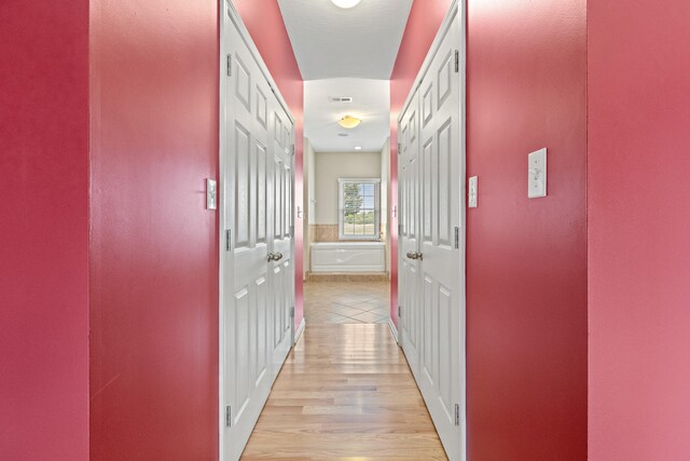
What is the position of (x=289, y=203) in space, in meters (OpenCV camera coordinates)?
(-0.45, -0.22, 3.21)

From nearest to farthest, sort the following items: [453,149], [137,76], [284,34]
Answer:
1. [137,76]
2. [453,149]
3. [284,34]

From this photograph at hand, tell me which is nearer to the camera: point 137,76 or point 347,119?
point 137,76

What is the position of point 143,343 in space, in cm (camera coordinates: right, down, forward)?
(-51, 29, 100)

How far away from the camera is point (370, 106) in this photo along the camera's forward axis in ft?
16.6

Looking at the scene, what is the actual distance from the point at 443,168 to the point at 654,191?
109cm

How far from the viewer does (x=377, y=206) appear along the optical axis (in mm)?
8023

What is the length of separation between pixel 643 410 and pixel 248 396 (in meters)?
1.63

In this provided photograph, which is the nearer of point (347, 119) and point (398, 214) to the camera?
point (398, 214)

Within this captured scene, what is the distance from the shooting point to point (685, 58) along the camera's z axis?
770 millimetres

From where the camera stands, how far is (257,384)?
2.09 metres

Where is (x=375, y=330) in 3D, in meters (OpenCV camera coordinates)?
(0.31, 1.00, 3.90)

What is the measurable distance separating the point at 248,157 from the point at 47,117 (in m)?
1.15

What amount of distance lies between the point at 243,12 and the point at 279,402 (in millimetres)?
2094

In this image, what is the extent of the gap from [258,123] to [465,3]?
1.14 metres

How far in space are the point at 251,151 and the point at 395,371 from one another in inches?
72.1

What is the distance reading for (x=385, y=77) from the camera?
392 cm

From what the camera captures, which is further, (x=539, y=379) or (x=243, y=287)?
(x=243, y=287)

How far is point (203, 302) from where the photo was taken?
4.56 ft

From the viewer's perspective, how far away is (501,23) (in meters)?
1.19

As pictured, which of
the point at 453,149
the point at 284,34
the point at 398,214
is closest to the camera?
the point at 453,149

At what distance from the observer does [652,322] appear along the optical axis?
0.78 m

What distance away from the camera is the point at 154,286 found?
104 cm
